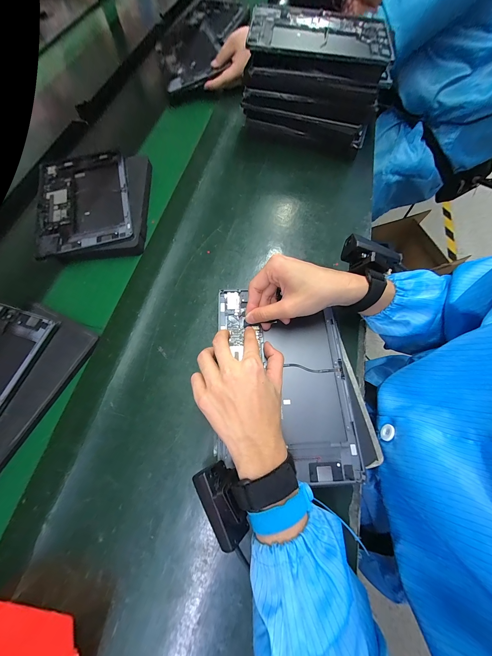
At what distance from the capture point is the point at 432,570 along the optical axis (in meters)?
0.22

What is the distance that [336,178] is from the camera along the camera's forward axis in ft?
1.59

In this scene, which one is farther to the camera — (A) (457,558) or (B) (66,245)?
(B) (66,245)

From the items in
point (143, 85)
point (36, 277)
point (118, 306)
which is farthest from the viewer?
point (143, 85)

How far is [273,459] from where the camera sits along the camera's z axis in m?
0.22

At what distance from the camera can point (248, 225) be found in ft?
1.44

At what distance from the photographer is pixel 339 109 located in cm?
44.4

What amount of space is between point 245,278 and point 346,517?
347mm

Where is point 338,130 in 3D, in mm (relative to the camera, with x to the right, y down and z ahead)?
(187, -398, 466)

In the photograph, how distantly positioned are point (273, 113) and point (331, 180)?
7.27 inches

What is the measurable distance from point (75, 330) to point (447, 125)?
3.024 ft

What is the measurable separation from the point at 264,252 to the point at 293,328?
16.2 cm

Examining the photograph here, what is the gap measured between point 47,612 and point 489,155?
4.041 feet

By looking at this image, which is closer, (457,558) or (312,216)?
(457,558)

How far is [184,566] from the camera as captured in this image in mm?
255

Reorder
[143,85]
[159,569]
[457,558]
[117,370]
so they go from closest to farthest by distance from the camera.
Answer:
[457,558]
[159,569]
[117,370]
[143,85]

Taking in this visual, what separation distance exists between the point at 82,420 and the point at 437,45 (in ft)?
3.09

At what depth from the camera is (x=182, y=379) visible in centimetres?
33.1

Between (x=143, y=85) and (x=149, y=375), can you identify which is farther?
(x=143, y=85)

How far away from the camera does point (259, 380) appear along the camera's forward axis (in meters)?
0.24

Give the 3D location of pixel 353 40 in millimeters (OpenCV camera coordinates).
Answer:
(194, -521, 419)

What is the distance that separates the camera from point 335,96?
0.43m

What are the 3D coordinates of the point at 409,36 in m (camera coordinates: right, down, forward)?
(0.324, -0.577, 0.458)
